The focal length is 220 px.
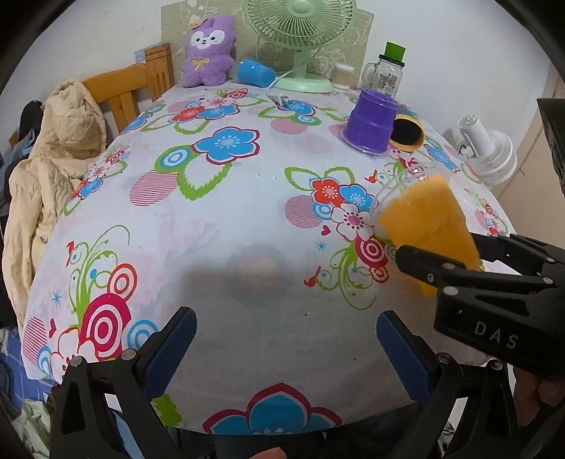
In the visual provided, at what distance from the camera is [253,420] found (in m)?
0.093

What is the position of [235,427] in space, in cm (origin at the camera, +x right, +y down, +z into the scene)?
(-2.8, 10.2, 8.9)

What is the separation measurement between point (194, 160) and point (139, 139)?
0.463 ft

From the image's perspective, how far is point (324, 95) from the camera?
406 mm

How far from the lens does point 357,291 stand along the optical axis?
14.6 cm

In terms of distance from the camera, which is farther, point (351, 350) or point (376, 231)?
point (376, 231)

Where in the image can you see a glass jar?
(386, 73)

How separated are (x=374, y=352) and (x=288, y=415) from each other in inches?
2.64

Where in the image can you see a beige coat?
[53,159]

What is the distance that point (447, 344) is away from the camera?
0.404ft

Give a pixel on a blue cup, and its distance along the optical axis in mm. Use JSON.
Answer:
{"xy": [254, 72], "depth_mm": 368}

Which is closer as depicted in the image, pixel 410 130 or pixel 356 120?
pixel 356 120

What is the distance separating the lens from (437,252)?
119 millimetres

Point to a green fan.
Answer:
(300, 42)

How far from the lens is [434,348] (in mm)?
122

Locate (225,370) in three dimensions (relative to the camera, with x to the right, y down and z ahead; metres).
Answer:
(-0.035, 0.072, 0.109)

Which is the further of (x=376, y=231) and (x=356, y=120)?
(x=356, y=120)

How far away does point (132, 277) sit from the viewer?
13.3cm

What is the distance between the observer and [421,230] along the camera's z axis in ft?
0.406

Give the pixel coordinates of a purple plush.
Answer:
(208, 53)

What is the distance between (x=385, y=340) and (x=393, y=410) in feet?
0.197

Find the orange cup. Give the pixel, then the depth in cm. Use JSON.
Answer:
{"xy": [426, 222], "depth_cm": 12.1}

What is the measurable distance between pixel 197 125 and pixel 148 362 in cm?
31.4
